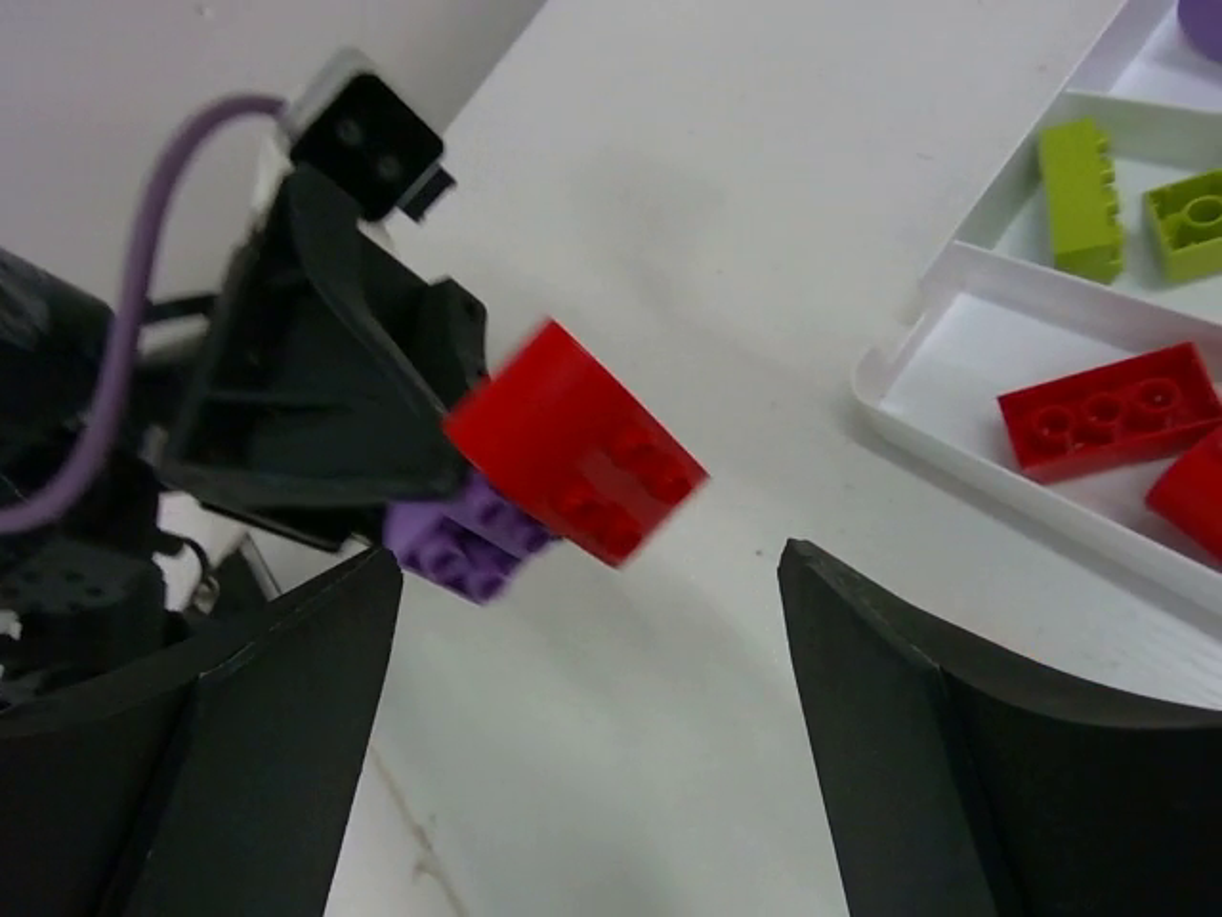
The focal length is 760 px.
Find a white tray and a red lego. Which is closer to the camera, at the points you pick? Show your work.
White tray: at (1007, 323), depth ≈ 31.7 cm
Red lego: at (554, 430), depth ≈ 15.0 cm
Comparison: 15.0 < 31.7
Answer: red lego
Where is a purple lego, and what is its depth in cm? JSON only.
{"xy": [464, 543], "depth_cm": 17.7}
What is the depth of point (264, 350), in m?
0.211
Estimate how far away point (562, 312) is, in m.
0.464
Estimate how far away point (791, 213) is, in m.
0.403
